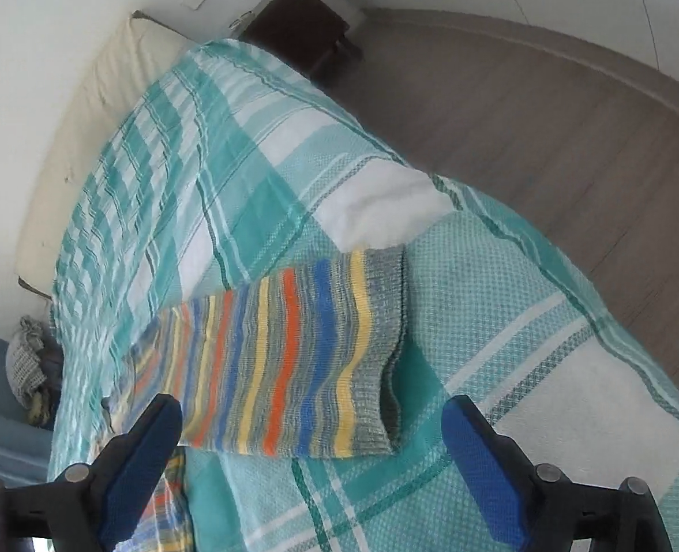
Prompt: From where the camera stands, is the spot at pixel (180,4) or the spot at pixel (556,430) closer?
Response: spot at pixel (556,430)

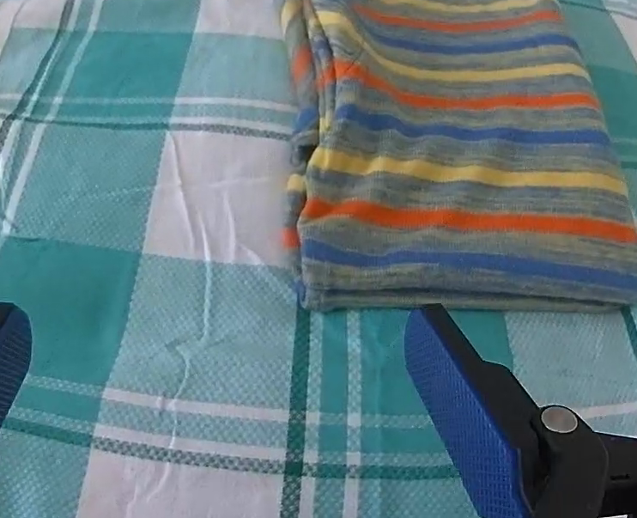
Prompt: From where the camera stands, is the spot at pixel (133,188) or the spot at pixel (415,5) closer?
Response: spot at pixel (133,188)

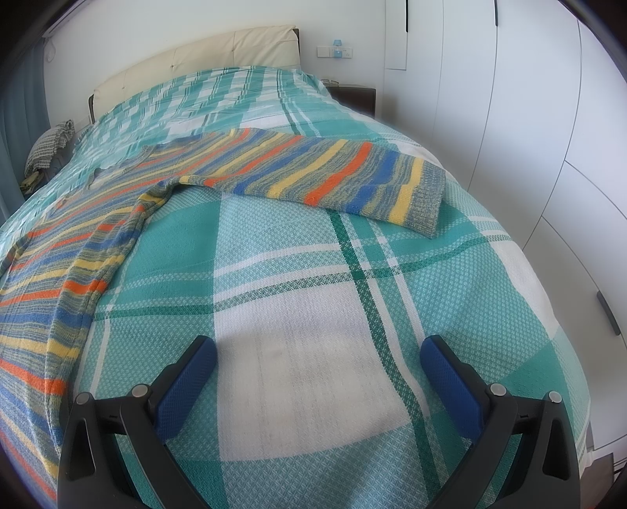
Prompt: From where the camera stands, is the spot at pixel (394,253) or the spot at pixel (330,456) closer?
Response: spot at pixel (330,456)

